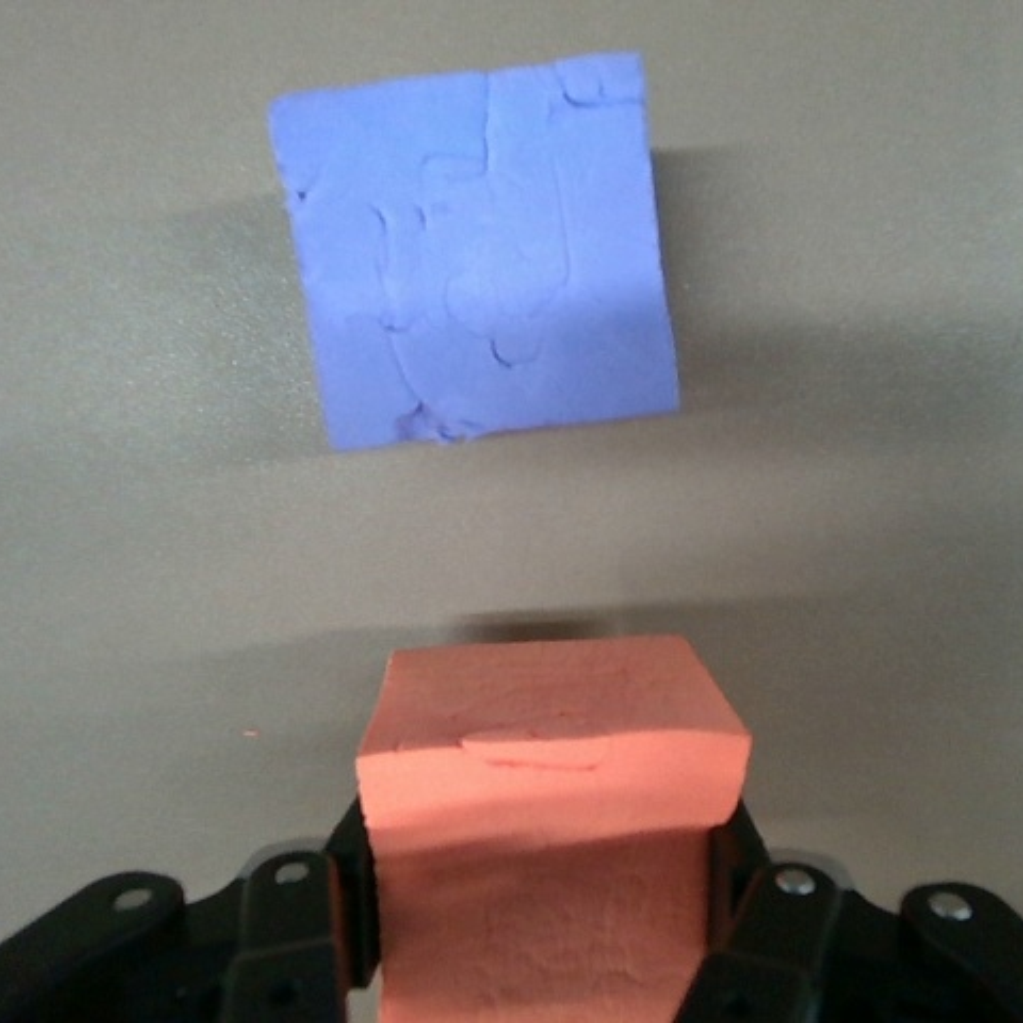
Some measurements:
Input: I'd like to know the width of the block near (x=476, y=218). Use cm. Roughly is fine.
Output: 6 cm
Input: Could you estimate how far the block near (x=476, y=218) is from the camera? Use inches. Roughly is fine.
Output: 5 in
